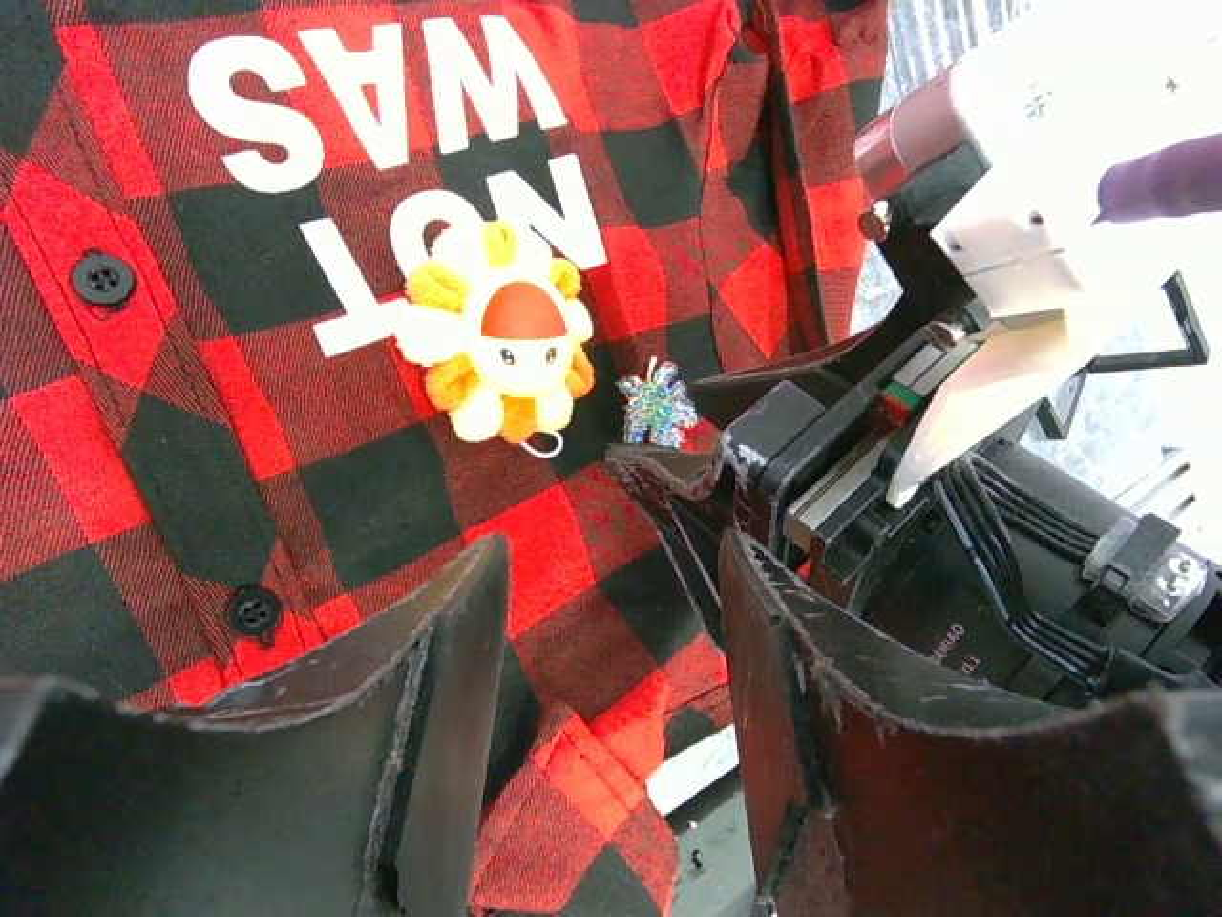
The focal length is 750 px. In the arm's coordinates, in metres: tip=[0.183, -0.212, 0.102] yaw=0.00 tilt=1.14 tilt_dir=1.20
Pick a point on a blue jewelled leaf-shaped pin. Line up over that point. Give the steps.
Blue jewelled leaf-shaped pin: at (659, 415)
Going straight down, the gripper lands at: (429, 557)
Offset right in the image ≈ 0.083 m
Offset up in the image ≈ 0.050 m
Image right, in the arm's axes = (cos(yaw), sin(yaw)) = (cos(0.00), sin(0.00)) = (1.000, 0.000)
Image up, in the arm's axes = (-sin(yaw), cos(yaw)) = (0.000, 1.000)
Move = offset right * image right + offset up * image up = 0.083 * (1.000, 0.000) + 0.050 * (0.000, 1.000) = (0.083, 0.050) m
Goal = tip + move = (0.183, -0.212) + (0.083, 0.050) = (0.266, -0.162) m
Distance to move = sqrt(0.083^2 + 0.050^2) = 0.097 m
Lined up before the move (within 0.02 m)? 0.097 >= 0.02, so no
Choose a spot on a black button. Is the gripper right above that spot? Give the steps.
Black button: at (104, 281)
Going straight down, the gripper lands at: (429, 557)
Offset right in the image ≈ -0.085 m
Offset up in the image ≈ 0.064 m
Image right, in the arm's axes = (cos(yaw), sin(yaw)) = (cos(0.00), sin(0.00)) = (1.000, 0.000)
Image up, in the arm's axes = (-sin(yaw), cos(yaw)) = (0.000, 1.000)
Move = offset right * image right + offset up * image up = -0.085 * (1.000, 0.000) + 0.064 * (0.000, 1.000) = (-0.085, 0.064) m
Goal = tip + move = (0.183, -0.212) + (-0.085, 0.064) = (0.098, -0.148) m
Distance to move = sqrt((-0.085)^2 + 0.064^2) = 0.106 m
Lined up (within 0.02 m)? 0.106 >= 0.02, so no
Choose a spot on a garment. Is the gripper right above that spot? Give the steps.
Garment: at (243, 161)
Going straight down, the gripper lands at: (429, 557)
Offset right in the image ≈ -0.057 m
Offset up in the image ≈ 0.102 m
Image right, in the arm's axes = (cos(yaw), sin(yaw)) = (cos(0.00), sin(0.00)) = (1.000, 0.000)
Image up, in the arm's axes = (-sin(yaw), cos(yaw)) = (0.000, 1.000)
Move = offset right * image right + offset up * image up = -0.057 * (1.000, 0.000) + 0.102 * (0.000, 1.000) = (-0.057, 0.102) m
Goal = tip + move = (0.183, -0.212) + (-0.057, 0.102) = (0.126, -0.110) m
Distance to move = sqrt((-0.057)^2 + 0.102^2) = 0.117 m
Lined up (within 0.02 m)? 0.117 >= 0.02, so no
